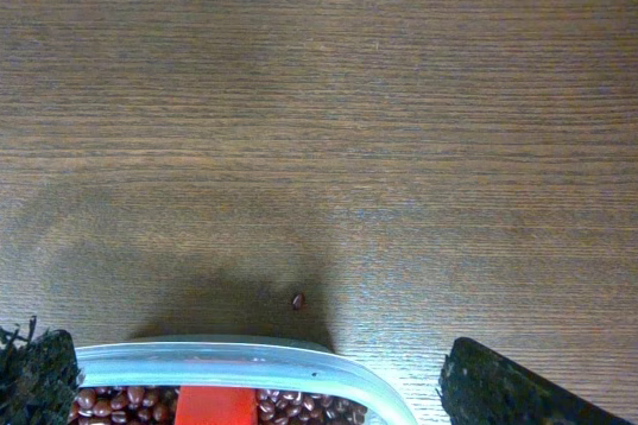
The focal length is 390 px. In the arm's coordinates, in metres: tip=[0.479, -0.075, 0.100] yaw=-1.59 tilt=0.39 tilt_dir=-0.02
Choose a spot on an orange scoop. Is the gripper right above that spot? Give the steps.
Orange scoop: pixel (214, 407)
Where the gripper would land: (265, 272)
Gap right in the picture ~ -0.018 m
Gap up in the picture ~ -0.042 m
Picture right, in the arm's axes = (cos(yaw), sin(yaw)) = (cos(-1.59), sin(-1.59)) = (-0.019, -1.000)
Picture up, in the arm's axes = (-sin(yaw), cos(yaw)) = (1.000, -0.019)
Move = gap right * picture right + gap up * picture up = -0.018 * (-0.019, -1.000) + (-0.042) * (1.000, -0.019) = (-0.042, 0.019) m
New position = tip + move = (0.479, -0.075) + (-0.042, 0.019) = (0.437, -0.056) m
Distance to move = sqrt((-0.042)**2 + 0.019**2) = 0.046 m
Lined up (within 0.02 m)? 0.046 >= 0.02, so no
